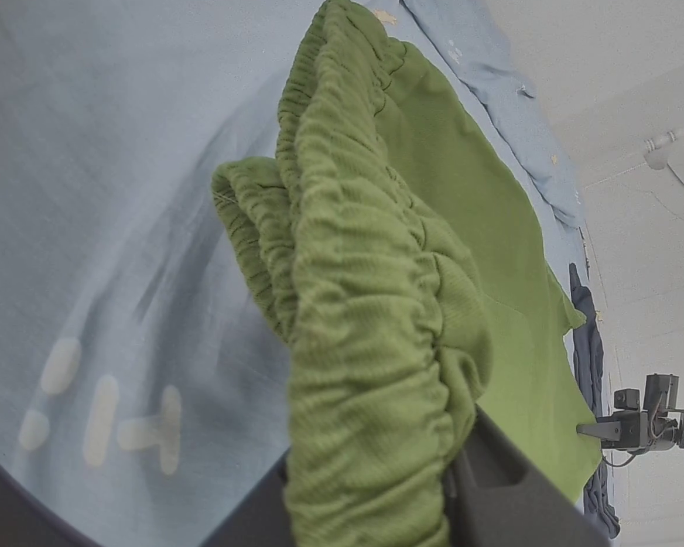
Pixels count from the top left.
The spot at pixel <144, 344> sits 9.0 cm from the camera.
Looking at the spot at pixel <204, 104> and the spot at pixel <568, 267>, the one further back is the spot at pixel <568, 267>.
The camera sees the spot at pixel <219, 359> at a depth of 10.7 cm.
